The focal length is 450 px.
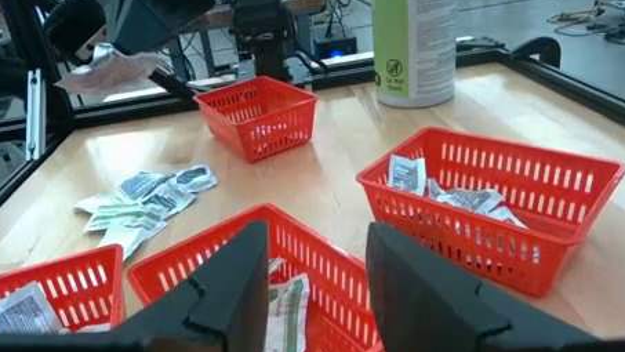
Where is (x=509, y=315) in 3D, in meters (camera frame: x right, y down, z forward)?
(0.028, 0.020, 0.066)

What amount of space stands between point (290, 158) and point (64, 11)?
277 millimetres

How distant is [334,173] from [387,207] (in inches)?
5.18

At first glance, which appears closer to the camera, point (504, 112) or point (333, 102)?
point (504, 112)

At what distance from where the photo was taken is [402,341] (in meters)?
0.087

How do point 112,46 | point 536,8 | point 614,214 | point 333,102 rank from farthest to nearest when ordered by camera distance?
1. point 536,8
2. point 333,102
3. point 614,214
4. point 112,46

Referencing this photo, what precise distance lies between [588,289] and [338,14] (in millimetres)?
2812

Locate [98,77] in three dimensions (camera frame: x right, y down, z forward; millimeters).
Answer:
(-159, -73, 322)

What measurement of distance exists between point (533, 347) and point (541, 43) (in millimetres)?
709

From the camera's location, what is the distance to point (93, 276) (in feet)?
0.989

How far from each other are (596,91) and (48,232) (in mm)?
609

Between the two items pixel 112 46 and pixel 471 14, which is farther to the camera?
pixel 471 14

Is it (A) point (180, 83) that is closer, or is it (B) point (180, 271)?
(B) point (180, 271)

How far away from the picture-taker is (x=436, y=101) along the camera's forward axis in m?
0.594

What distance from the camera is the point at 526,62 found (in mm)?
656

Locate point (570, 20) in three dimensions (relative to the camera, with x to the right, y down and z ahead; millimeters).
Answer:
(1737, -1055, 3173)

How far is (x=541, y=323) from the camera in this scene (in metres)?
0.064

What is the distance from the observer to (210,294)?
0.068 metres

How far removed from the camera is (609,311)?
0.278 metres

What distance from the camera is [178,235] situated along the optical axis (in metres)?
0.403

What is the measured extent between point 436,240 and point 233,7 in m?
0.479

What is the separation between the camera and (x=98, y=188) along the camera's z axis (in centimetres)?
50.9

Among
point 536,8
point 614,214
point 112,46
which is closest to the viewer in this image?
point 112,46
